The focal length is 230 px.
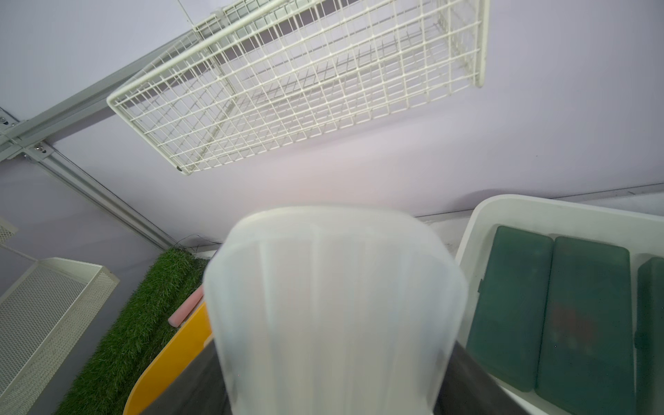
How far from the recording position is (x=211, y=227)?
0.63 m

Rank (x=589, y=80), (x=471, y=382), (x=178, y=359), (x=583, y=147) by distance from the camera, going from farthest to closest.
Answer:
(x=178, y=359) > (x=583, y=147) > (x=589, y=80) > (x=471, y=382)

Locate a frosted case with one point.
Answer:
(334,305)

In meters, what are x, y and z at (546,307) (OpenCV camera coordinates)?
(0.273, 0.122, 0.291)

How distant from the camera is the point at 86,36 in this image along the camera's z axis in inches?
12.51

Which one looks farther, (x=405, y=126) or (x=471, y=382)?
(x=405, y=126)

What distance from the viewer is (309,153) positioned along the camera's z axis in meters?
0.42

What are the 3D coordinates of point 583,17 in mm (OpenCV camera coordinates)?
(280, -189, 253)

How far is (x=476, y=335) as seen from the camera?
0.971 feet

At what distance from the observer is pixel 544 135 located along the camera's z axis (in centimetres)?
34.7

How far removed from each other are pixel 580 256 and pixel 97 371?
79.8cm

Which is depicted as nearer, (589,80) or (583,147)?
(589,80)

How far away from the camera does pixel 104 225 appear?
578 millimetres

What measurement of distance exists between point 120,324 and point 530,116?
2.645 ft

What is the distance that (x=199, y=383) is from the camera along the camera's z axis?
0.220 feet

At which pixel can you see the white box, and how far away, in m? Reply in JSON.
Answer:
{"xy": [503, 204], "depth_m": 0.357}

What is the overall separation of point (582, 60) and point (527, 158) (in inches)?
5.30

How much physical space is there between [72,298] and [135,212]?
0.24m

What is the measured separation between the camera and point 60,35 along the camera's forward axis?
1.056 ft
